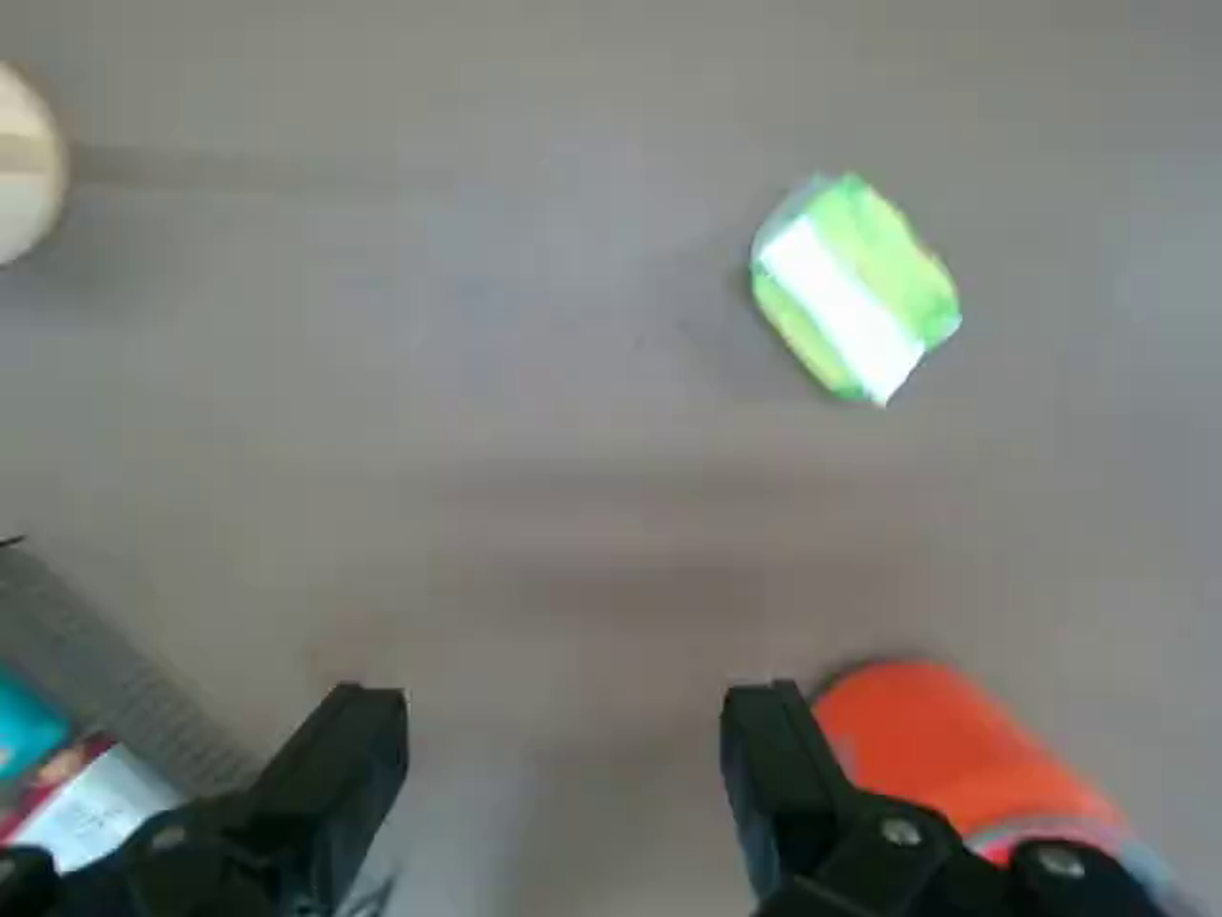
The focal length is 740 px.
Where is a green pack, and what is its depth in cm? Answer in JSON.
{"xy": [854, 287], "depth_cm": 50.5}
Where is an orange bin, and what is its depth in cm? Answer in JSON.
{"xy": [965, 751], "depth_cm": 46.1}
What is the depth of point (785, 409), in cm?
56.8
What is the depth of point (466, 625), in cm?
58.3
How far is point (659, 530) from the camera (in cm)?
57.8
